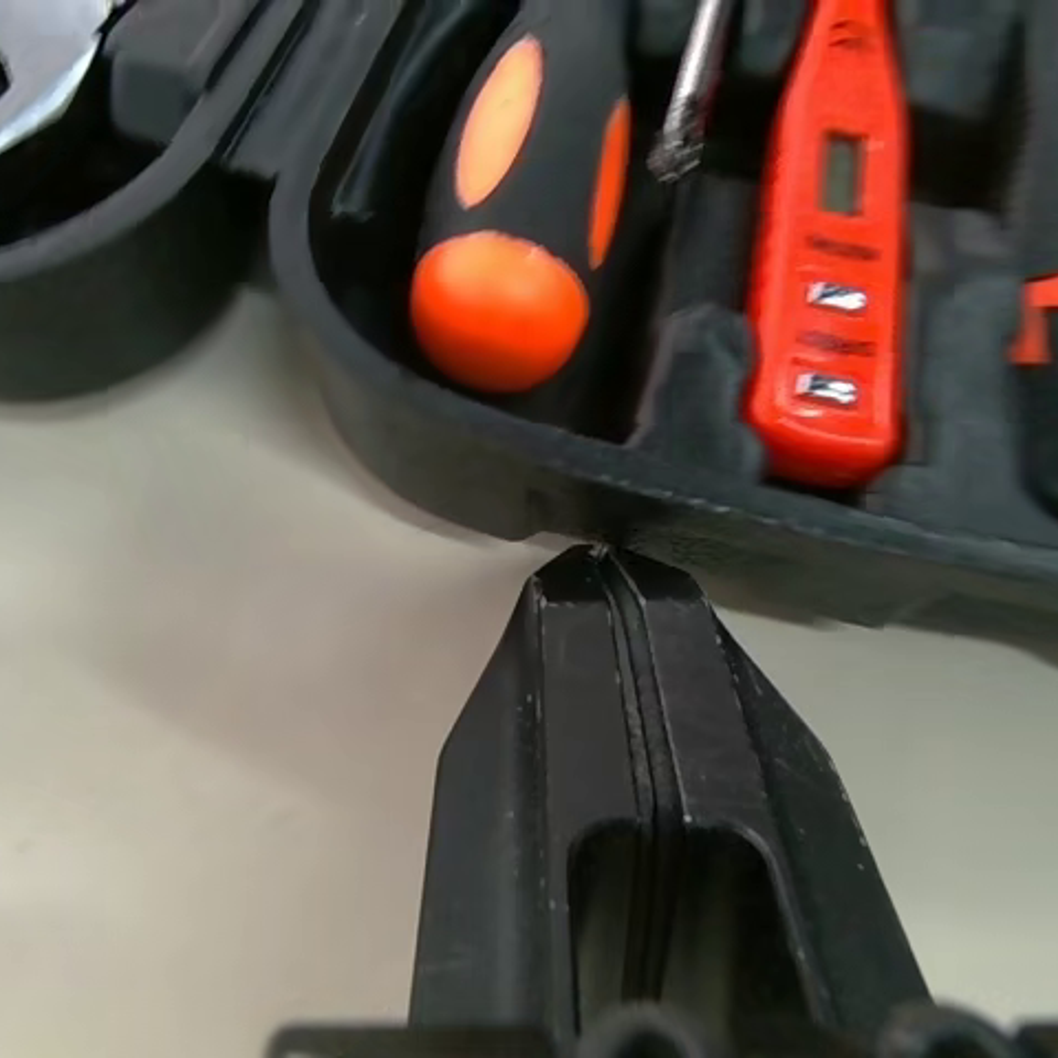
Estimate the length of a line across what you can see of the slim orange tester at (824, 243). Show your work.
Actual size ≈ 1.8 cm
Opposite edges: (758, 241), (903, 246)
Size in pixels = √((903 - 758)² + (246 - 241)²) = 145 px
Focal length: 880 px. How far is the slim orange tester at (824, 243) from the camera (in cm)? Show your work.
Distance from the camera = focal length · actual size / size in pixels = 880 · 1.8 / 145 = 10.9 cm
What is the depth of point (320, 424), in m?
0.111
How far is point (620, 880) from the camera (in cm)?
5.9
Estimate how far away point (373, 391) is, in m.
0.083
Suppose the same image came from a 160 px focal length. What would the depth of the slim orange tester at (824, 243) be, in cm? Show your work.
Distance from the camera = focal length · actual size / size in pixels = 160 · 1.8 / 145 = 2.0 cm
